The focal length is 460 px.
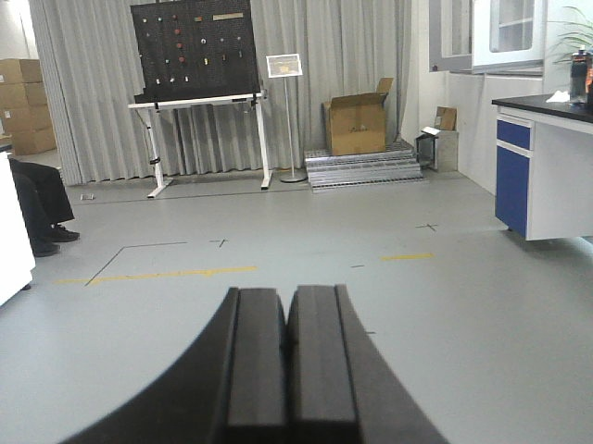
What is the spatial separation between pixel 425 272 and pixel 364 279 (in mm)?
305

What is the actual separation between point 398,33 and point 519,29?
2054mm

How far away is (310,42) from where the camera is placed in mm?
4450

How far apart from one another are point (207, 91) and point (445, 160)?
2.178 metres

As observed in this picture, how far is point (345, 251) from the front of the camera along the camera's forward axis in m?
2.572

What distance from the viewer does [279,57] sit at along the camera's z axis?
13.144ft

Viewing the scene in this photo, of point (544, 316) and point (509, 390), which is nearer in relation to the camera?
point (509, 390)

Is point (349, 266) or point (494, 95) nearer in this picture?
point (349, 266)

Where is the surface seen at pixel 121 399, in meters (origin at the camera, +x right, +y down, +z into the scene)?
(-0.542, 0.652, 1.521)

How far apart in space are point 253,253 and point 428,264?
96.2 centimetres

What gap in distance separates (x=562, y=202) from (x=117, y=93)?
398.2 centimetres

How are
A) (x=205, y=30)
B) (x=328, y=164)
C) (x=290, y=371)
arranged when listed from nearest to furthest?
(x=290, y=371) → (x=205, y=30) → (x=328, y=164)

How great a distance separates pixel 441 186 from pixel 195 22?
2.392 meters

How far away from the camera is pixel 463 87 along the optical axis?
12.511 feet

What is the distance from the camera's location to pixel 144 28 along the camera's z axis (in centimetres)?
378.6

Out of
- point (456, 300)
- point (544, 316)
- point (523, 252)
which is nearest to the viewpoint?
point (544, 316)

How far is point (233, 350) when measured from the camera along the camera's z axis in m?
0.090

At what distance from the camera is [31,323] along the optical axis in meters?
2.090

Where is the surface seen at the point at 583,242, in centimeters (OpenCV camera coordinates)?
(152.5, 21.0, 236.7)

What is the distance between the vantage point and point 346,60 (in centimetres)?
448.2

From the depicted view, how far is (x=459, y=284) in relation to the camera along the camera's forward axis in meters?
2.098

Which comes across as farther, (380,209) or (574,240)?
(380,209)

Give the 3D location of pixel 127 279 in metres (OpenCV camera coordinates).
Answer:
(-0.848, 0.418, 2.456)
